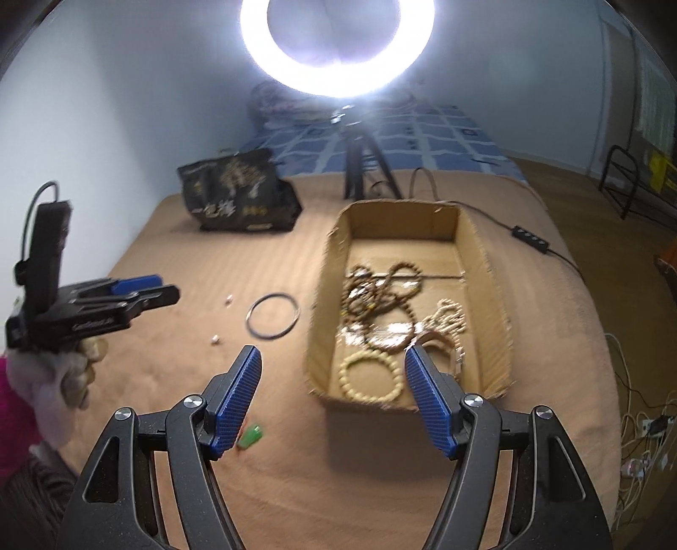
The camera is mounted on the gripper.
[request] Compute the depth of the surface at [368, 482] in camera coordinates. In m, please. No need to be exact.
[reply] Approximately 0.18 m
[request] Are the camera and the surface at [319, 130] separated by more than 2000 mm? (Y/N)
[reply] N
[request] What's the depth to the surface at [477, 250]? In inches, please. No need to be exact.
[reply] Approximately 11 in
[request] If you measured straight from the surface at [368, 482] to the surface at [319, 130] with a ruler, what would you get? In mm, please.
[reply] Approximately 1042 mm
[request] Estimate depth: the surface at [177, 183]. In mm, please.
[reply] Approximately 691 mm
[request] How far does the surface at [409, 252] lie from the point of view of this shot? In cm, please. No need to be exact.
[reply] Approximately 35 cm
